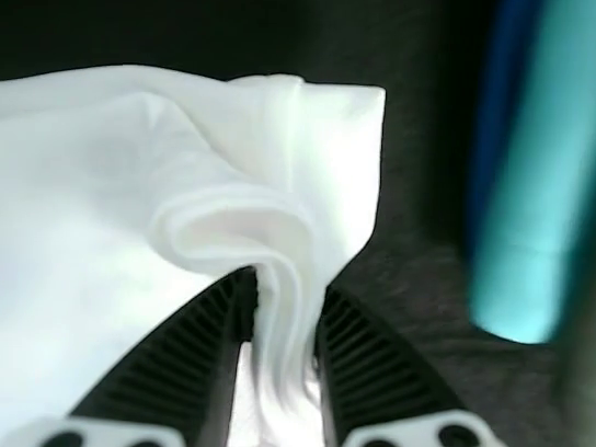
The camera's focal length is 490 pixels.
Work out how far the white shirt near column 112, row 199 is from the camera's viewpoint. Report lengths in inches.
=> 5.3
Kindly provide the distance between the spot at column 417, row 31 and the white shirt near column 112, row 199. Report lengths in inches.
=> 3.8
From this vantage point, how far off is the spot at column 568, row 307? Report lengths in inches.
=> 4.7
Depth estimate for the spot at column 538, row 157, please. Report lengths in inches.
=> 4.3
